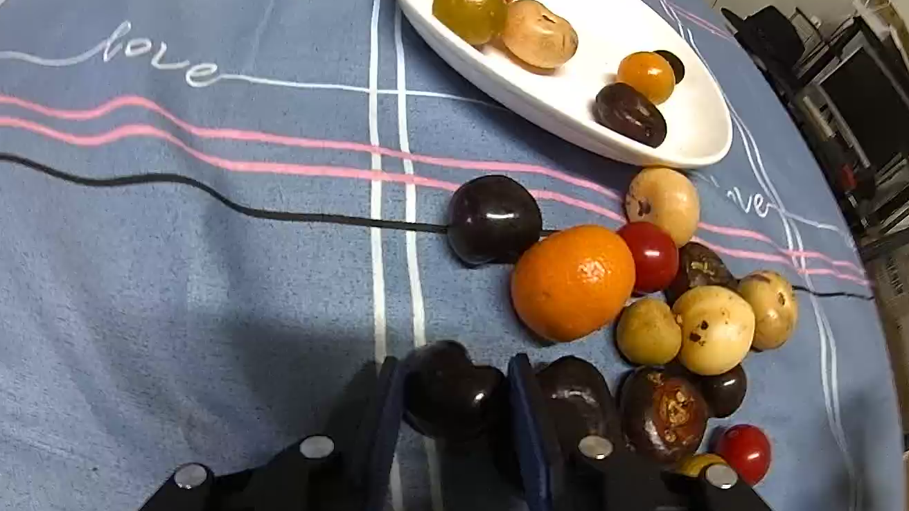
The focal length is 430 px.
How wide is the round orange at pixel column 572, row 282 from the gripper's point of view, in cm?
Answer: 4.4 centimetres
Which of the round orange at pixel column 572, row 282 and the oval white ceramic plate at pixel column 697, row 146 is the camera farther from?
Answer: the oval white ceramic plate
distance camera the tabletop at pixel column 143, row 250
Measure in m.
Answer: 0.114 metres
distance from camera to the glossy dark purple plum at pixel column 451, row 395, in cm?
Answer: 11.5 centimetres
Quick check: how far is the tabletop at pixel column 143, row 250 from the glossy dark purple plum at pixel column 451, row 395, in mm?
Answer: 110 millimetres
